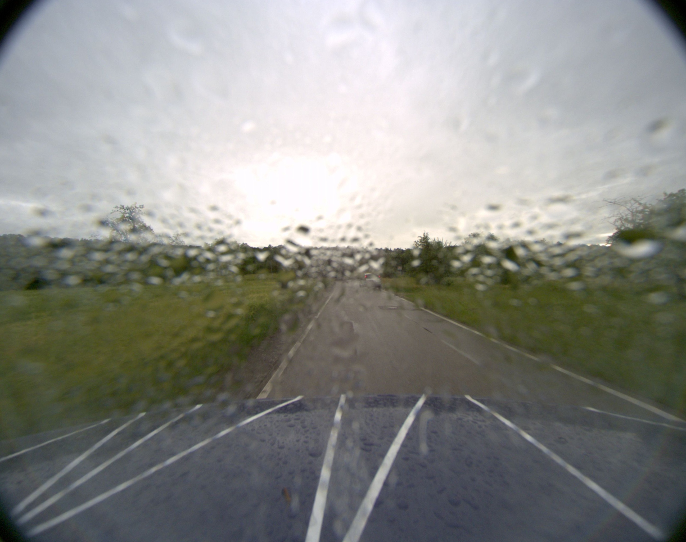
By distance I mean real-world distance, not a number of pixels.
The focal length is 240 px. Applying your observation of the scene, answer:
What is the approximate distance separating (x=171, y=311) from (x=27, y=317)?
485cm

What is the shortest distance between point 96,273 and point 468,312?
1719 inches

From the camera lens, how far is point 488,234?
7941 cm

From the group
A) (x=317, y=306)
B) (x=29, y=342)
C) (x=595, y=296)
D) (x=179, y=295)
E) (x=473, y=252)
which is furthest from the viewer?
(x=473, y=252)

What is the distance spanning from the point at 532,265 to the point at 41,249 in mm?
55167

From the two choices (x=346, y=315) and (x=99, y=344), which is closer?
(x=99, y=344)

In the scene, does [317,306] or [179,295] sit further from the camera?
[179,295]

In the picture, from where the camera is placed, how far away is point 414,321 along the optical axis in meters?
8.59

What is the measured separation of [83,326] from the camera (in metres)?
6.18

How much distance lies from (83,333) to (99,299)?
31.5 feet

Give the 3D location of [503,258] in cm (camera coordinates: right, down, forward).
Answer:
(1696, -159, 2568)

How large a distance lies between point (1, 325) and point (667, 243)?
25.7 meters

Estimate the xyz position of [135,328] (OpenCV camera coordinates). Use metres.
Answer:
(-4.83, 1.27, 5.57)

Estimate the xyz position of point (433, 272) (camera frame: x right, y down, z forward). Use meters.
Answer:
(8.35, -0.08, 22.62)

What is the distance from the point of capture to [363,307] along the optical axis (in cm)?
1222

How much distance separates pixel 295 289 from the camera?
49.9ft

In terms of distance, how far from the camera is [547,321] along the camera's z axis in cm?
705

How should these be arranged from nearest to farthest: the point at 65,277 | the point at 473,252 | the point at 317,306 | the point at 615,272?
the point at 317,306, the point at 615,272, the point at 65,277, the point at 473,252

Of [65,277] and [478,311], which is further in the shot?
[65,277]

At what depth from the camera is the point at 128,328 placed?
563 cm

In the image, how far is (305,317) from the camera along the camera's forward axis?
9.08m

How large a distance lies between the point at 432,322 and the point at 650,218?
15.5 m

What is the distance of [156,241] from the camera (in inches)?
1246
